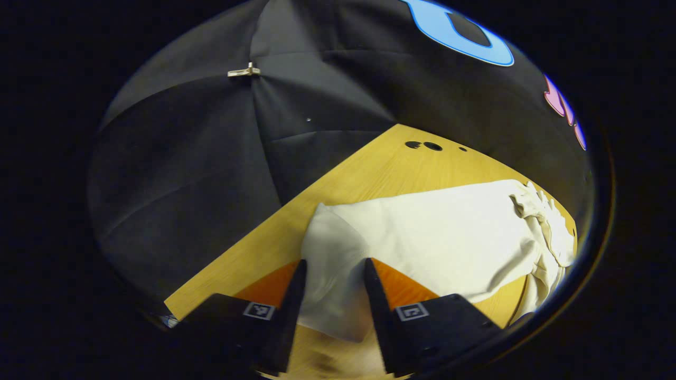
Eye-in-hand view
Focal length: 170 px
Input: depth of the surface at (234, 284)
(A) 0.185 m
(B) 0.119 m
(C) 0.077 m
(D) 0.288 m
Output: (B)
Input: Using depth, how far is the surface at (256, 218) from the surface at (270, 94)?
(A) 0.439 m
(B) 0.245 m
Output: (A)
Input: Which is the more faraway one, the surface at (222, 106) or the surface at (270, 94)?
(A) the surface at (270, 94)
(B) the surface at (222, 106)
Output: (A)
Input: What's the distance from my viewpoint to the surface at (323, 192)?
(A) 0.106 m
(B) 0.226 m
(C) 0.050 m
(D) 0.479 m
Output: (B)
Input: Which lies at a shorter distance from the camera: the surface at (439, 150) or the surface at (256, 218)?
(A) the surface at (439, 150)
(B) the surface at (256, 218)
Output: (A)
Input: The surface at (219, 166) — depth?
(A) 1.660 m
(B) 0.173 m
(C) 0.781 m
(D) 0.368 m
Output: (D)
